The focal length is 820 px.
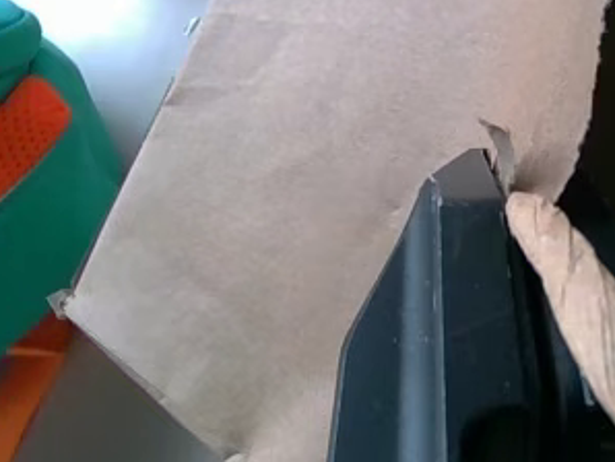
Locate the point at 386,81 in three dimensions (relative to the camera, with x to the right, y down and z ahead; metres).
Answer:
(0.011, -0.022, 0.118)

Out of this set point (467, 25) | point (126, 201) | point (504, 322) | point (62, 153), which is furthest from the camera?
point (62, 153)

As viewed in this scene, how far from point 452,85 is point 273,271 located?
0.128 feet

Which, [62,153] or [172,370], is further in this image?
[62,153]

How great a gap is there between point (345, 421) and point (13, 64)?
0.284 metres

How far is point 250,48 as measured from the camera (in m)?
0.140

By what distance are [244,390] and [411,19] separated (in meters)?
0.059

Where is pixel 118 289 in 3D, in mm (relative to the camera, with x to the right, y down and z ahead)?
(-31, 9, 144)

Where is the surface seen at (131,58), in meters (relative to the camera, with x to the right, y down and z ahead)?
(-0.088, -0.087, 0.424)

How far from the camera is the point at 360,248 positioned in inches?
4.55

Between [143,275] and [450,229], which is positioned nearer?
[450,229]

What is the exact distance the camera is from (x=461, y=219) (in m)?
0.072

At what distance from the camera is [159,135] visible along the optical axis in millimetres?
147

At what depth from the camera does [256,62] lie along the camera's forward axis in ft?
0.454

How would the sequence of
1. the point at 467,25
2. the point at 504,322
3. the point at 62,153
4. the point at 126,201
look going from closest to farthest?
the point at 504,322 → the point at 467,25 → the point at 126,201 → the point at 62,153

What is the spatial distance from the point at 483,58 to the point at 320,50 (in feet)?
0.111

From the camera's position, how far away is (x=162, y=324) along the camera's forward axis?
0.137 meters

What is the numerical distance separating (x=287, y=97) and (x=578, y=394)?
8.1cm

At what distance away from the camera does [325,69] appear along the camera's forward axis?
0.128 meters

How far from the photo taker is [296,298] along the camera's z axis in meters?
0.122

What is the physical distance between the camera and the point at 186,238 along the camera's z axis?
0.453 feet

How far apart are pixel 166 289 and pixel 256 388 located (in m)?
0.025
